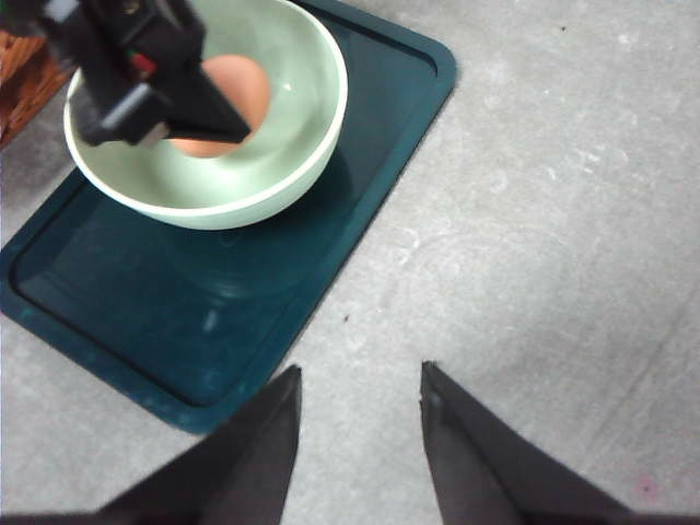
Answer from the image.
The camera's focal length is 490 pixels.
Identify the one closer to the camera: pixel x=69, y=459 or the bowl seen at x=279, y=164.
pixel x=69, y=459
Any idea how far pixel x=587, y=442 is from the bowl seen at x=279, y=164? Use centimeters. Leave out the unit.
21.3
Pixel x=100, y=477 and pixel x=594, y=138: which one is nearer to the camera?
pixel x=100, y=477
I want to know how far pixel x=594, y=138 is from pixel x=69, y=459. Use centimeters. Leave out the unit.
32.8
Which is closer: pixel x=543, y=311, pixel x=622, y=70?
pixel x=543, y=311
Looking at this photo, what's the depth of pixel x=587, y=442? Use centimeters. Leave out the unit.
23.3
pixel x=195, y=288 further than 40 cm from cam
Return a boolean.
false
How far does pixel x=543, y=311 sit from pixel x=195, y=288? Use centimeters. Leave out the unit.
18.2
